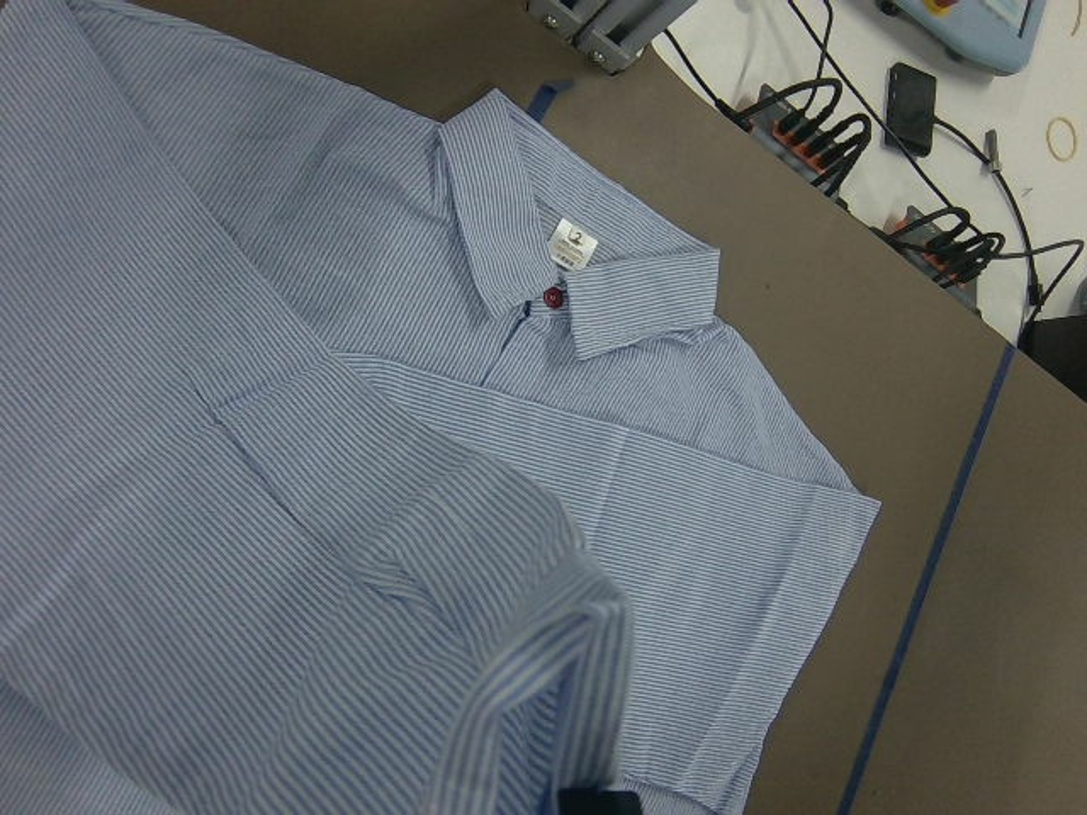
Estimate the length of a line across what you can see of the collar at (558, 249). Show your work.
Real span ≈ 15.5 cm
Opposite edges: (449, 170), (669, 330)
Span in pixels = sqrt((669 - 449)^2 + (330 - 170)^2) = 272 px
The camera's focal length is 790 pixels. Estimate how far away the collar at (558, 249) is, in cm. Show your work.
Depth = focal length * real span / span in pixels = 790 * 15.5 / 272 = 45.0 cm
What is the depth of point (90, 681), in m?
0.297
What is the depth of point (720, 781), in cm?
47.6
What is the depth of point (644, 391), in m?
0.467
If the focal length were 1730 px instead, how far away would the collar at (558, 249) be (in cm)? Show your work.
Depth = focal length * real span / span in pixels = 1730 * 15.5 / 272 = 98.6 cm
